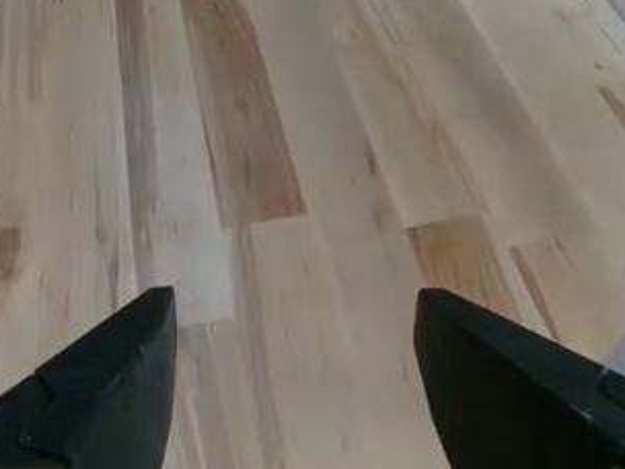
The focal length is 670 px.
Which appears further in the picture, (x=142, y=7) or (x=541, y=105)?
(x=142, y=7)

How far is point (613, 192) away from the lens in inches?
13.87

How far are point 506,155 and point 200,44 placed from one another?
7.81 inches

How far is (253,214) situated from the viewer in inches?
13.37

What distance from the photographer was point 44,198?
0.344 m

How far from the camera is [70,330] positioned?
301 millimetres

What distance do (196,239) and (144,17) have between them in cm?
18.9

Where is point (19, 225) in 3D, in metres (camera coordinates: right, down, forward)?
(-0.153, -0.005, 0.334)

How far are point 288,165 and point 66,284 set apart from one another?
0.131m

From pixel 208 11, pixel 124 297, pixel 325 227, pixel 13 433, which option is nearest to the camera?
pixel 13 433

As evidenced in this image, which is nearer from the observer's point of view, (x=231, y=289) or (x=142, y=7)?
(x=231, y=289)

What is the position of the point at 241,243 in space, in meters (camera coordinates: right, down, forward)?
(-0.036, 0.004, 0.329)

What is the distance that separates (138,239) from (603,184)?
0.782 feet

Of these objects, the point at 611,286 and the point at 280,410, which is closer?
the point at 280,410

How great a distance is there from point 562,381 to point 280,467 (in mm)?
211

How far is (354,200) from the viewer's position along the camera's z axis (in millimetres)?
346

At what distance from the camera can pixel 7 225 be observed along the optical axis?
1.095 ft

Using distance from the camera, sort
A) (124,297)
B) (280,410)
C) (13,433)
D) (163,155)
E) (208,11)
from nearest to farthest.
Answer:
(13,433) < (280,410) < (124,297) < (163,155) < (208,11)

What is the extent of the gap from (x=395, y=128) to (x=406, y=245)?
79 mm

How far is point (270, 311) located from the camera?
1.013ft

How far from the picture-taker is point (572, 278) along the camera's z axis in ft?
1.056

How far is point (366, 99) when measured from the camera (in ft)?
1.276

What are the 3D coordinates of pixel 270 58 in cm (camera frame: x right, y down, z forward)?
(-2.7, -10.9, 40.9)
